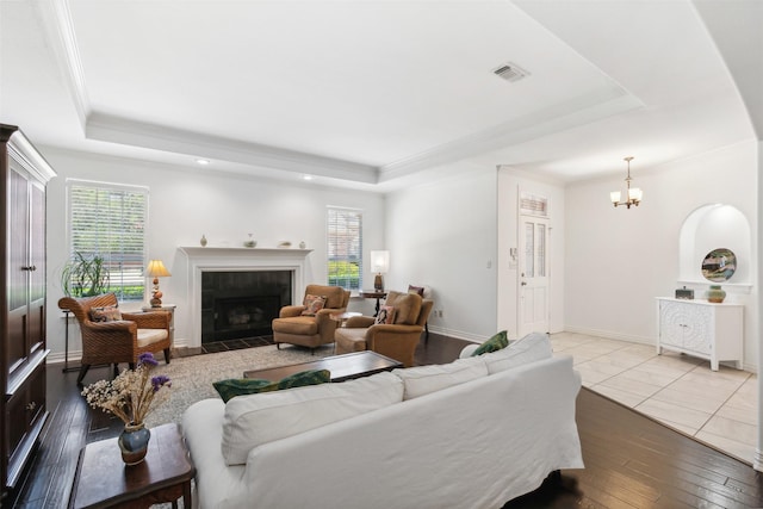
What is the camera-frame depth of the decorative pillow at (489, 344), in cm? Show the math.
Edge pixels: (471, 355), (508, 336)
Real span across the line of sight: about 26.9 cm
Apparent span = sqrt((508 - 471)^2 + (355 - 336)^2) = 42 px
Focal length: about 370 px
Depth = focal length * real span / apparent span = 370 * 26.9 / 42 = 237.0 cm
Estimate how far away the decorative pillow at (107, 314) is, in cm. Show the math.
Edge pixels: (89, 315), (121, 313)
Real span across the line of sight: about 33.4 cm
Apparent span = sqrt((121 - 89)^2 + (315 - 313)^2) = 32 px
Depth = focal length * real span / apparent span = 370 * 33.4 / 32 = 386.2 cm
